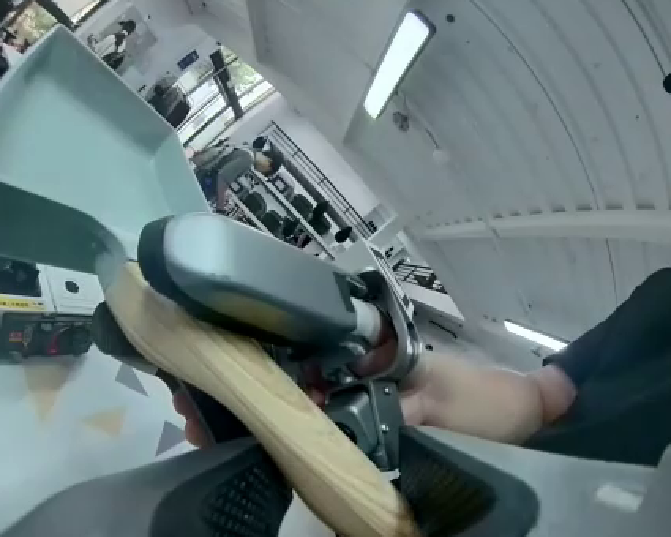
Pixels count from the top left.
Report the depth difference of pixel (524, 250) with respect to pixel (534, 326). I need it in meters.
Approx. -0.52 m.
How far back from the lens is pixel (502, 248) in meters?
Approx. 2.44 m.
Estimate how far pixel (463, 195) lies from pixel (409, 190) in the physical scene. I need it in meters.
Approx. 0.97 m.
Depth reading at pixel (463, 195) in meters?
Approx. 2.46 m.
